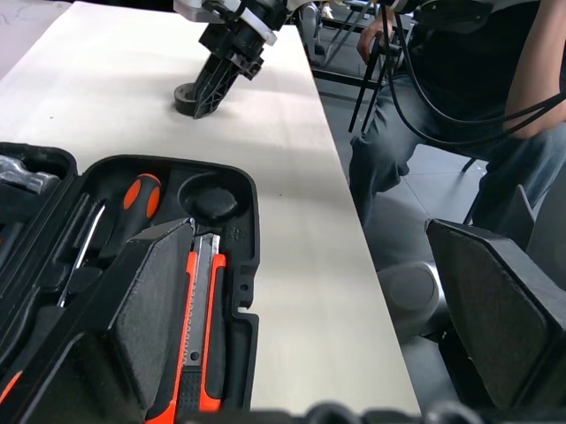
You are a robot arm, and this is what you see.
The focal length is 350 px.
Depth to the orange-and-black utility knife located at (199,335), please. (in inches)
8.3 inches
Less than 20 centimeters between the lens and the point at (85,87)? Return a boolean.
false
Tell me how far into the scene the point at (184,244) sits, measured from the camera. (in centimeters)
9.7 centimeters
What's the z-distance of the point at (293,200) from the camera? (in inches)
12.7 inches
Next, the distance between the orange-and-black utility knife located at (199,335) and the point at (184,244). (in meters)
0.132 meters
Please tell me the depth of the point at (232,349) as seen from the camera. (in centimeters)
20.6 centimeters
